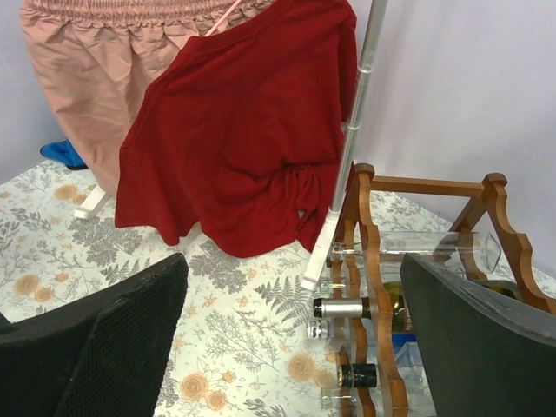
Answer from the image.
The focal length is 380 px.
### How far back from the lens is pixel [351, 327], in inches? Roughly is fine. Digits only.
21

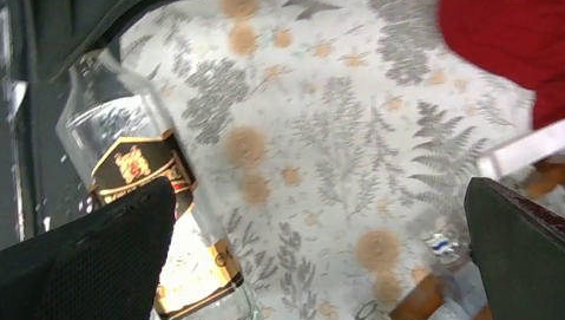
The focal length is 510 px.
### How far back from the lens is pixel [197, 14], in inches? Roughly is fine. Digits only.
20

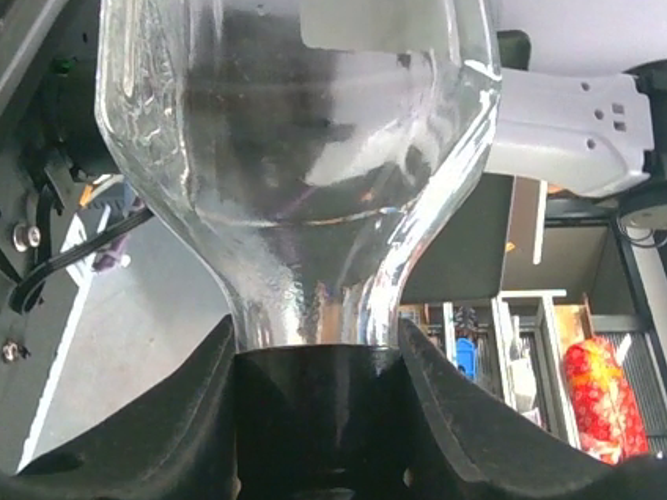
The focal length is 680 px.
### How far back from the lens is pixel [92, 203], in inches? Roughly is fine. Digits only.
17

